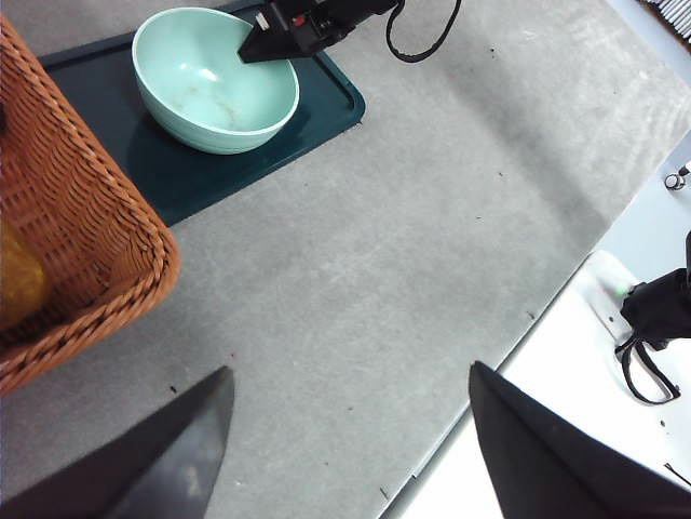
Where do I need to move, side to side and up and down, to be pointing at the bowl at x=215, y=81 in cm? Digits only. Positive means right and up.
-12.1, 6.7
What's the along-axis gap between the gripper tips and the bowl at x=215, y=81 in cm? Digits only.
34.8
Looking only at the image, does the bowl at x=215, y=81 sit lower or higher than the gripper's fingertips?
higher
